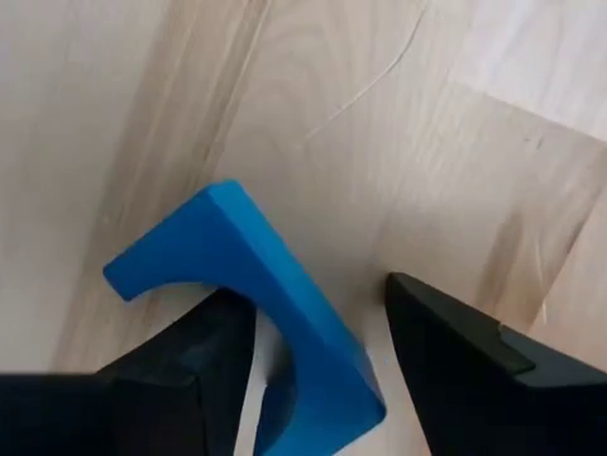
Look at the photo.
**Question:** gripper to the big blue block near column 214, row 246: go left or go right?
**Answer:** left

